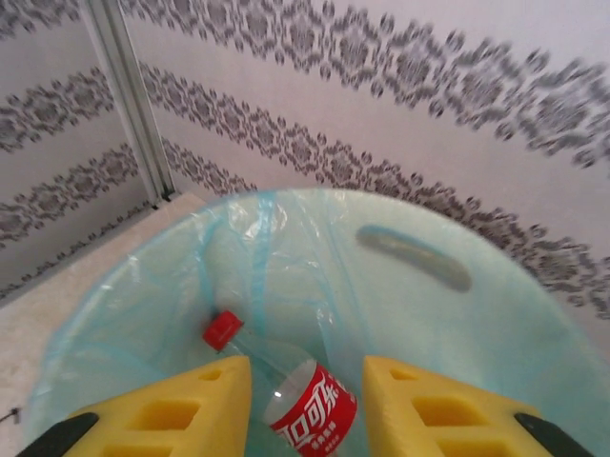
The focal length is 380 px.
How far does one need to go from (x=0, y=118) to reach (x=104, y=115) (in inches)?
5.50

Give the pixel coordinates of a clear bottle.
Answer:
(305, 405)

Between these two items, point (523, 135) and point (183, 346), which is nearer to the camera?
point (183, 346)

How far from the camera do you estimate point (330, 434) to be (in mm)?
273

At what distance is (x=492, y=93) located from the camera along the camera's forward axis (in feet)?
0.960

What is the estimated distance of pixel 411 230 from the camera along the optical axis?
0.262 m

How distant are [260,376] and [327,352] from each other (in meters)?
0.071

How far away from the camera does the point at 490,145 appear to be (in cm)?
31.7

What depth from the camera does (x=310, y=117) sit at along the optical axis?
424 mm

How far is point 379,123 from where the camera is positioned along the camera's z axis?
37.2 centimetres

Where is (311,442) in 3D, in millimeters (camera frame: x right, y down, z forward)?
(4, 153, 272)

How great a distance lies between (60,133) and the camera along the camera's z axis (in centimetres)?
56.2

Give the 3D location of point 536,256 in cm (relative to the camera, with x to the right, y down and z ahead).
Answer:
(21.7, 2.3, 35.0)

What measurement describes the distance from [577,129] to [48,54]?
0.616 m

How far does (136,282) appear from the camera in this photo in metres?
0.219

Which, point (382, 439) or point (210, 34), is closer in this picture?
point (382, 439)

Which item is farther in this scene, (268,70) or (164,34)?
(164,34)

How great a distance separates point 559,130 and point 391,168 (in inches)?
6.06
